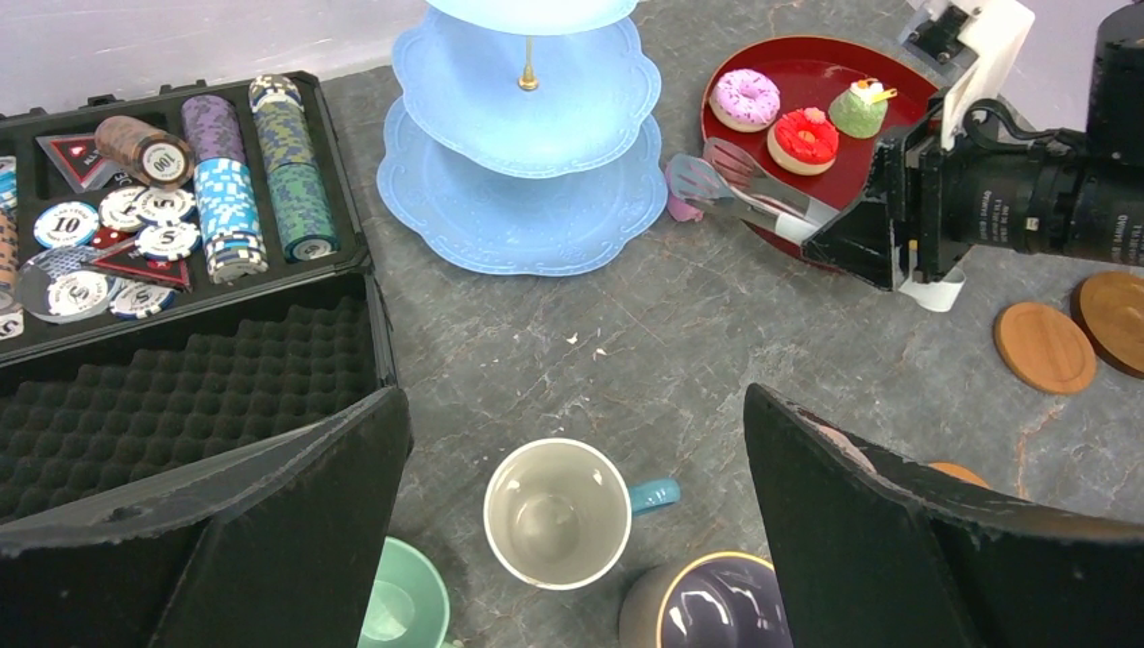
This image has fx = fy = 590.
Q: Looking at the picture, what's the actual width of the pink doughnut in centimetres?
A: 6.8
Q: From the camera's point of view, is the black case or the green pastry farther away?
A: green pastry
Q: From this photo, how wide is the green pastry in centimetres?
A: 5.0
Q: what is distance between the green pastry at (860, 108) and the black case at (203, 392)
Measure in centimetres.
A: 62.9
